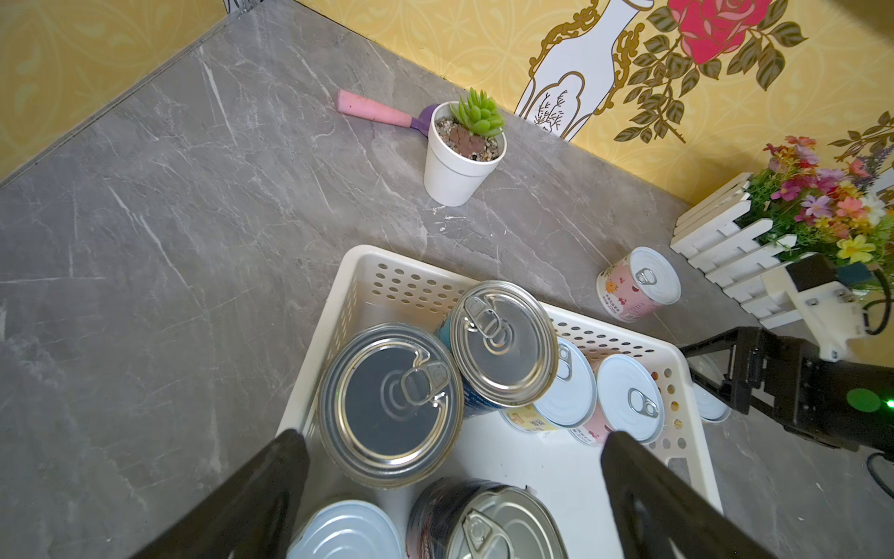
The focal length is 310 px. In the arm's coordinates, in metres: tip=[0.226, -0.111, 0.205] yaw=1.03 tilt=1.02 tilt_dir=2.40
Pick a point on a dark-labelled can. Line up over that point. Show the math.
Dark-labelled can: at (479, 519)
Where the gripper would land: (396, 454)
Error right in the image ~ 0.049 m
Error up in the image ~ -0.029 m
Image right, in the arm's axes = (cos(yaw), sin(yaw)) = (cos(1.03), sin(1.03)) = (0.515, 0.857)
Image up, in the arm's axes = (-sin(yaw), cos(yaw)) = (-0.857, 0.515)
Move = error right * image right + error up * image up = 0.049 * (0.515, 0.857) + (-0.029) * (-0.857, 0.515) = (0.050, 0.027) m
Goal = tip + move = (0.226, -0.111) + (0.050, 0.027) = (0.276, -0.084) m
Length of the move = sqrt(0.050**2 + 0.027**2) = 0.057 m
Lined up before moving (within 0.02 m)? 0.057 >= 0.02, so no
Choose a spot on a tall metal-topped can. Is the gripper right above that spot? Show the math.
Tall metal-topped can: at (498, 334)
Where the gripper would land: (396, 454)
Error right in the image ~ 0.067 m
Error up in the image ~ 0.071 m
Image right, in the arm's axes = (cos(yaw), sin(yaw)) = (cos(1.03), sin(1.03)) = (0.515, 0.857)
Image up, in the arm's axes = (-sin(yaw), cos(yaw)) = (-0.857, 0.515)
Move = error right * image right + error up * image up = 0.067 * (0.515, 0.857) + 0.071 * (-0.857, 0.515) = (-0.026, 0.094) m
Goal = tip + move = (0.226, -0.111) + (-0.026, 0.094) = (0.200, -0.017) m
Length of the move = sqrt((-0.026)**2 + 0.094**2) = 0.098 m
Lined up (within 0.02 m)? 0.098 >= 0.02, so no
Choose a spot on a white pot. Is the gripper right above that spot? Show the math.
White pot: at (454, 175)
Where the gripper would land: (396, 454)
Error right in the image ~ 0.054 m
Error up in the image ~ 0.261 m
Image right, in the arm's axes = (cos(yaw), sin(yaw)) = (cos(1.03), sin(1.03)) = (0.515, 0.857)
Image up, in the arm's axes = (-sin(yaw), cos(yaw)) = (-0.857, 0.515)
Move = error right * image right + error up * image up = 0.054 * (0.515, 0.857) + 0.261 * (-0.857, 0.515) = (-0.196, 0.181) m
Goal = tip + move = (0.226, -0.111) + (-0.196, 0.181) = (0.030, 0.070) m
Length of the move = sqrt((-0.196)**2 + 0.181**2) = 0.267 m
Lined up (within 0.02 m)? 0.267 >= 0.02, so no
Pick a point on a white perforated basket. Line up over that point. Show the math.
White perforated basket: at (386, 288)
Where the gripper would land: (396, 454)
Error right in the image ~ -0.007 m
Error up in the image ~ 0.125 m
Image right, in the arm's axes = (cos(yaw), sin(yaw)) = (cos(1.03), sin(1.03)) = (0.515, 0.857)
Image up, in the arm's axes = (-sin(yaw), cos(yaw)) = (-0.857, 0.515)
Move = error right * image right + error up * image up = -0.007 * (0.515, 0.857) + 0.125 * (-0.857, 0.515) = (-0.111, 0.058) m
Goal = tip + move = (0.226, -0.111) + (-0.111, 0.058) = (0.115, -0.053) m
Length of the move = sqrt((-0.111)**2 + 0.058**2) = 0.125 m
Lined up before moving (within 0.02 m)? 0.125 >= 0.02, so no
